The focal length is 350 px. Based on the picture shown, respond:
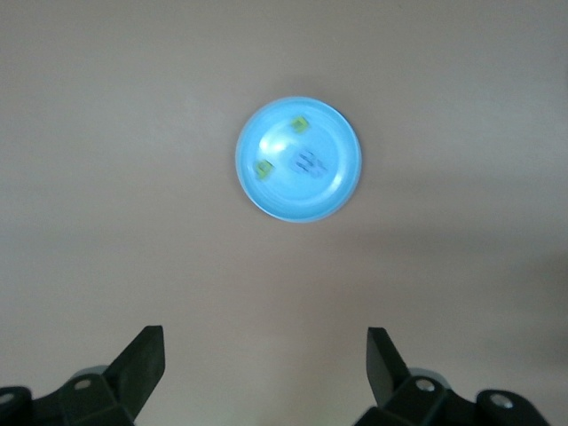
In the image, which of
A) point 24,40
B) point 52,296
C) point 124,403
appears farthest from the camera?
point 52,296

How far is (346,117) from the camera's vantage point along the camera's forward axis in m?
0.56

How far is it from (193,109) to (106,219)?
255mm

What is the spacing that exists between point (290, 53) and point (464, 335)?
1.908 feet

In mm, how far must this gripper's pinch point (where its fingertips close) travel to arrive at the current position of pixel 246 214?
448

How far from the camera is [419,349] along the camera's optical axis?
634mm

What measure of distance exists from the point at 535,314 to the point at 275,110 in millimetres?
583

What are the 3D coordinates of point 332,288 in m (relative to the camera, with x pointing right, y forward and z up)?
(0.082, 0.620, -0.130)

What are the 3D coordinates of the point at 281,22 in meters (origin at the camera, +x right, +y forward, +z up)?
(-0.008, 0.542, 0.308)

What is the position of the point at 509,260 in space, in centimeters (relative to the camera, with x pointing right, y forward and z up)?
(39.0, 59.6, -7.6)

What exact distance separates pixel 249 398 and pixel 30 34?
0.75 meters

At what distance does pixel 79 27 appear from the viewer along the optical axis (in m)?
0.56

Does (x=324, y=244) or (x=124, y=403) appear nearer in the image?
(x=124, y=403)

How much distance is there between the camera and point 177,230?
614mm

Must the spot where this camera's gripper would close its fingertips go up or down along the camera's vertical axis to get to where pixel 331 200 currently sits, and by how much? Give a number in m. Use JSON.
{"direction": "up", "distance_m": 0.090}

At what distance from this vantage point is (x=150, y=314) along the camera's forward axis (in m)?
0.65

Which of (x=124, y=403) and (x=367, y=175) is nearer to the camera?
(x=124, y=403)

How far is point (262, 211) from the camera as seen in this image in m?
0.60

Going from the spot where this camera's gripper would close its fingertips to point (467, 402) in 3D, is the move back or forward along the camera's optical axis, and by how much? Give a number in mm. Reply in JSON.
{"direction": "back", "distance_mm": 60}

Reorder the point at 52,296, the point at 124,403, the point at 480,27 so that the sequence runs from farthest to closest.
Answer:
the point at 52,296 → the point at 480,27 → the point at 124,403

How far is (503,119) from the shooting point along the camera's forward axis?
55.3 centimetres

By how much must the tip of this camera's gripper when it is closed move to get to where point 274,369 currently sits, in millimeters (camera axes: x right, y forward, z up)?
(-13, 491, -230)

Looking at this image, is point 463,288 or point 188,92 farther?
point 463,288

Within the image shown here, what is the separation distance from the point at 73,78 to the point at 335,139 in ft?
1.48

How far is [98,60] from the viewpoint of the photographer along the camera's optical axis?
1.857 ft

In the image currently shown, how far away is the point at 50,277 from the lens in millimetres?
643

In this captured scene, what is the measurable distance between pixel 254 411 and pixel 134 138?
1.846ft
